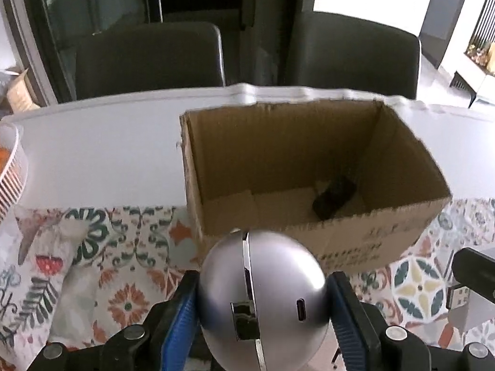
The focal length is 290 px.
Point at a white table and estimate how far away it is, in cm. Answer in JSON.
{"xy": [102, 148], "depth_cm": 45.1}
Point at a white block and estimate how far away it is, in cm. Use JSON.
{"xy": [476, 304], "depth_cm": 12.2}
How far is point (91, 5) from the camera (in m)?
1.031
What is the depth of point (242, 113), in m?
0.281
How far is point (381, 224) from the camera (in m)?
0.228
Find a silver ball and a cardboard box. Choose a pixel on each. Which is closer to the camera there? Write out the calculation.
Silver ball: pixel (261, 304), depth ≈ 9.5 cm
Cardboard box: pixel (363, 248), depth ≈ 26.4 cm
Depths: 9.5 < 26.4
Closer to the camera: silver ball
